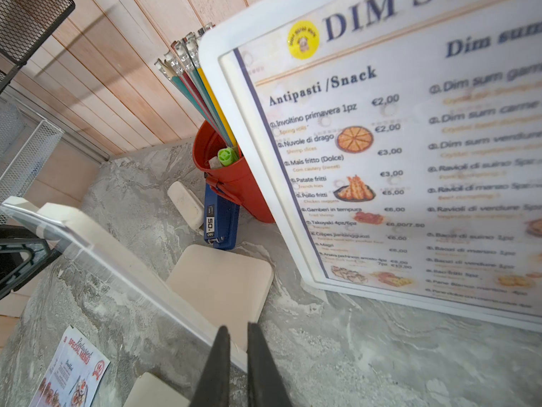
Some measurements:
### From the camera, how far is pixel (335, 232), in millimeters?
184 mm.

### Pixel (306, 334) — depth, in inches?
9.4 in.

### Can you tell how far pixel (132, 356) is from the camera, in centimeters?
31.6 cm.

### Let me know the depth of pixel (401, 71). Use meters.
0.104 m.

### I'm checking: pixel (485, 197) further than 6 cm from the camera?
Yes.

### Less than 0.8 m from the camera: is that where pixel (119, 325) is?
Yes.

